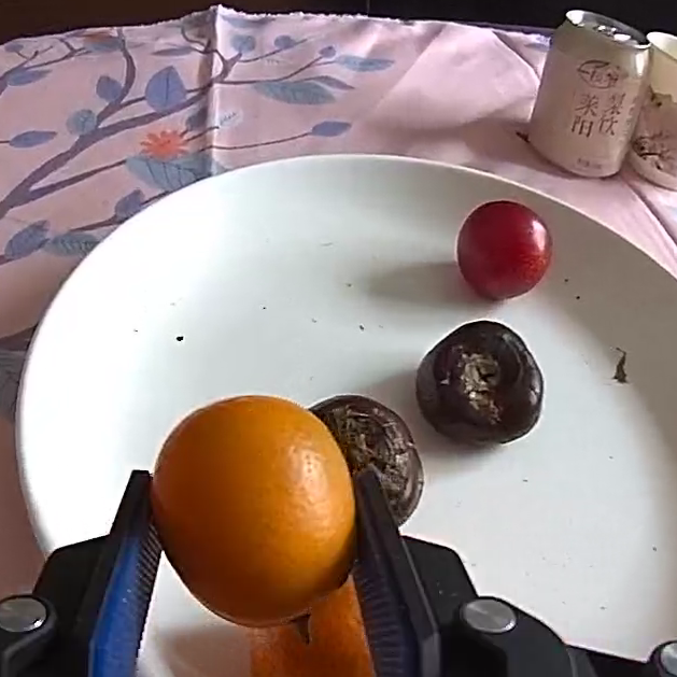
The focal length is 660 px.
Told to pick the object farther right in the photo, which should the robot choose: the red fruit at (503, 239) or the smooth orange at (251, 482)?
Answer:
the red fruit
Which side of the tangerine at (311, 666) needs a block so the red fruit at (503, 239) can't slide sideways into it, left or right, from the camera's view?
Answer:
right
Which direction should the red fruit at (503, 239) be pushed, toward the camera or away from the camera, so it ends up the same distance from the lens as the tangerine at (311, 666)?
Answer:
toward the camera
